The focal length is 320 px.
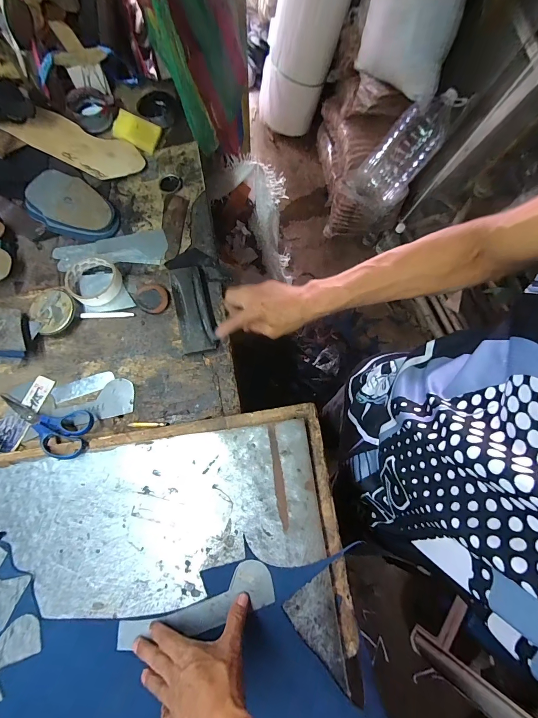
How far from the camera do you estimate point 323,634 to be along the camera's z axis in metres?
0.400

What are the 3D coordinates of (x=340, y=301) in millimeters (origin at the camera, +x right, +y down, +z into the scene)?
(99, -80, 443)

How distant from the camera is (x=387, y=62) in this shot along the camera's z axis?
1.190 metres

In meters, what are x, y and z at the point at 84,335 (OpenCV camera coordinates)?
(-0.307, -0.040, 0.534)

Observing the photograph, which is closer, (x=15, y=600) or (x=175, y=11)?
(x=15, y=600)

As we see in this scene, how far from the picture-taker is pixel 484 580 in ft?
0.858

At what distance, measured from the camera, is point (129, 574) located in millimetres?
426

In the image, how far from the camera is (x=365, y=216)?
4.658ft

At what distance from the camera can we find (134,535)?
1.434 ft

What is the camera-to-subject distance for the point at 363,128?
145.2 cm

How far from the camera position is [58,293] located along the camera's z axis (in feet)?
1.721

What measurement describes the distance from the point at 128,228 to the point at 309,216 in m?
1.254

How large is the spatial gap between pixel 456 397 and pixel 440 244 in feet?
0.631

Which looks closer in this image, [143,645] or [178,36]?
[143,645]

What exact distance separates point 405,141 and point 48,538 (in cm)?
157.8

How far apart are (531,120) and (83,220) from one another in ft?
5.454

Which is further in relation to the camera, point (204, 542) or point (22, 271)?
point (22, 271)

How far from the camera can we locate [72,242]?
598 mm

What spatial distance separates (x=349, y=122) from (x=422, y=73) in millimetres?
354

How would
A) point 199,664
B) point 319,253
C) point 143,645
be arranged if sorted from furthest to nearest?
point 319,253
point 143,645
point 199,664

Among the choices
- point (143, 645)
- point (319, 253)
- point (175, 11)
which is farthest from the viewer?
point (319, 253)

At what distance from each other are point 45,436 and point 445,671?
1.376m

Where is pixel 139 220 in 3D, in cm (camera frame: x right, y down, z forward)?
(-24.7, -26.5, 61.3)
